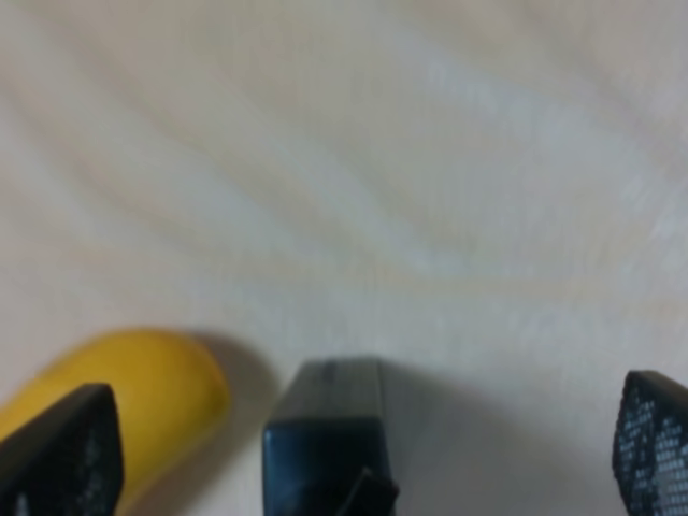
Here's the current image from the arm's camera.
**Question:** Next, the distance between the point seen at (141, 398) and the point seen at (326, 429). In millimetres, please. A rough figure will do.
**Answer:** It comes to 106 mm.

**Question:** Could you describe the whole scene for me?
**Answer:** A blurry close-up looks down on a pale surface with wavy, wood-like grain. Near the bottom are a rounded yellow object and a dark, blocky, shiny object, both casting soft shadows. Dark textured gripper fingertips show at the lower left and right edges.

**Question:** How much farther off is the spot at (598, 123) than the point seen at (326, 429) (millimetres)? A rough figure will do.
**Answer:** About 110 mm further away.

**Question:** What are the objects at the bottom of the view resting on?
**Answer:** A pale, wood-grained surface

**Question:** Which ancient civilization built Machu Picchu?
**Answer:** The Inca civilization built Machu Picchu in the 15th century.

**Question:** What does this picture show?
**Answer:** It shows a rounded yellow item and a dark, glossy, blocky item on a light wood-grained surface, with gripper fingertips at the edges.

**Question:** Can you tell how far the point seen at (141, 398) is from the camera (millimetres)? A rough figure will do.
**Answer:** Approximately 240 mm.

